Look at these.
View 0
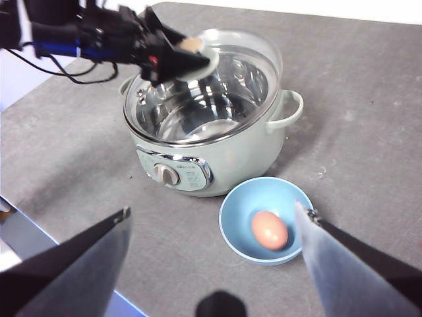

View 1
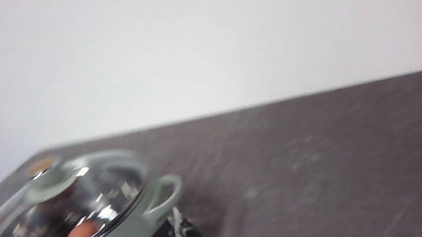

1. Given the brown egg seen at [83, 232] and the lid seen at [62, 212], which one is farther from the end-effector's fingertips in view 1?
The lid.
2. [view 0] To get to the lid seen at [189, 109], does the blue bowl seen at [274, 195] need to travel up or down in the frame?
Up.
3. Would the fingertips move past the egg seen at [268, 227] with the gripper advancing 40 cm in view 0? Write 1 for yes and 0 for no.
1
